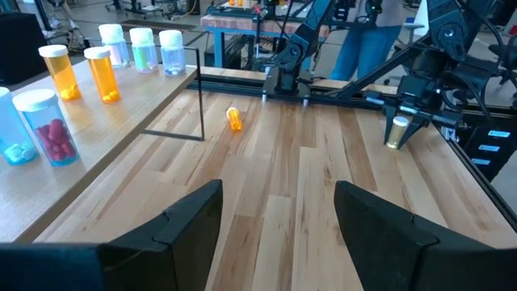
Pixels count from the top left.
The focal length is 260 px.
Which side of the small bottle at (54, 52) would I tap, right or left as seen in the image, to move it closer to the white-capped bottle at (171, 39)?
left
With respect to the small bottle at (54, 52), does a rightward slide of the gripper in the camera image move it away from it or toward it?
away from it
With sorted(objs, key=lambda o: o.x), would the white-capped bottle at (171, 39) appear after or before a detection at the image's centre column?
before
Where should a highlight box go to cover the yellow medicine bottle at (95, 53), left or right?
left
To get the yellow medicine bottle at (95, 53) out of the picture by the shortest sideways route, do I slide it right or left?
left
